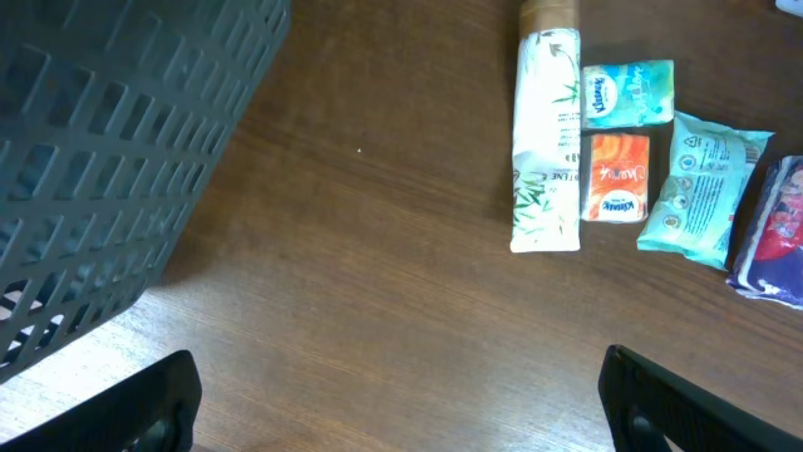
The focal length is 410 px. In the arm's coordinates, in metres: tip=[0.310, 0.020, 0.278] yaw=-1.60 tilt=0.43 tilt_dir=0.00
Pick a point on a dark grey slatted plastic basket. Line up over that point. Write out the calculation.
Dark grey slatted plastic basket: pixel (132, 74)
Where the gripper would land: (407, 254)
Offset right in the picture ≈ -0.135 m
Offset up in the picture ≈ 0.104 m
Picture right, in the arm's axes = (cos(yaw), sin(yaw)) = (cos(-1.60), sin(-1.60)) = (-0.029, -1.000)
Picture up, in the arm's axes = (-sin(yaw), cos(yaw)) = (1.000, -0.029)
Move = offset right × picture right + offset up × picture up = -0.135 × (-0.029, -1.000) + 0.104 × (1.000, -0.029) = (0.108, 0.132) m
Target = tip + move = (0.310, 0.020) + (0.108, 0.132) = (0.418, 0.152) m
Distance to move = √(0.108² + 0.132²) = 0.171 m
Lined up already (within 0.02 m)? 0.171 ≥ 0.02, so no
